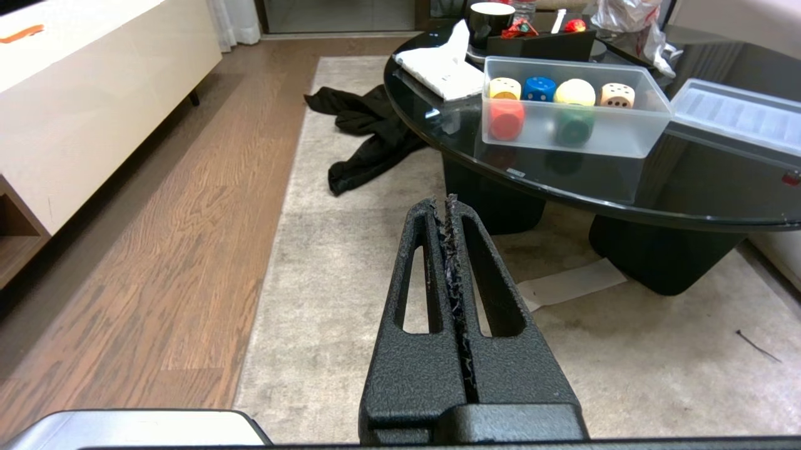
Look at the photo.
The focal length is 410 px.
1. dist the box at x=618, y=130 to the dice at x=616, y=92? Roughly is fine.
Roughly 11cm in a straight line.
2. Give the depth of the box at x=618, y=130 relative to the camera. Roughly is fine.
Approximately 57cm.
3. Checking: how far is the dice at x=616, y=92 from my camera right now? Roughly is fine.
That's 64cm.
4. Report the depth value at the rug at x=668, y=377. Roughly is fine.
Approximately 78cm.
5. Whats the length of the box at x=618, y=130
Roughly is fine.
around 25cm
